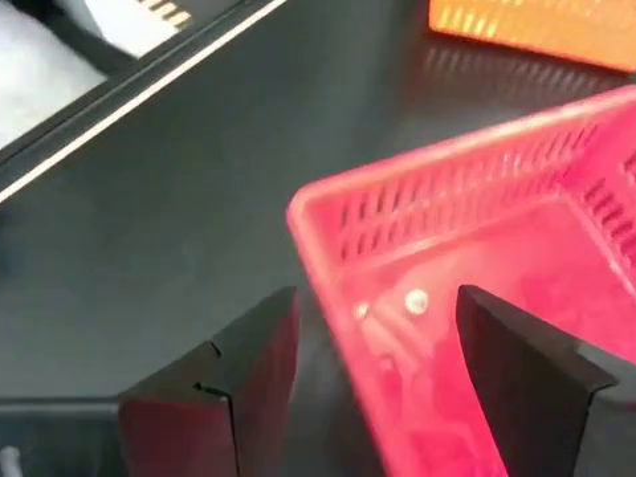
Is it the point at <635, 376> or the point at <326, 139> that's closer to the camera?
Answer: The point at <635, 376>
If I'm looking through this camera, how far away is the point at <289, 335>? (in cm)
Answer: Approx. 9.4 centimetres
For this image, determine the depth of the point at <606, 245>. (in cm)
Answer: Approx. 16.8 centimetres
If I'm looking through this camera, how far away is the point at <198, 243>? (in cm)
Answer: Approx. 16.8 centimetres
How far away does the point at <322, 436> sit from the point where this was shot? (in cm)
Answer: Approx. 14.1 centimetres
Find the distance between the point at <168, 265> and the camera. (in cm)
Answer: Approx. 16.4 centimetres
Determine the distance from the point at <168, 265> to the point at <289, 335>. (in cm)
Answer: Approx. 8.6 centimetres
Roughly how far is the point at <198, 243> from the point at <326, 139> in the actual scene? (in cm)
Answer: Approx. 7.0 centimetres
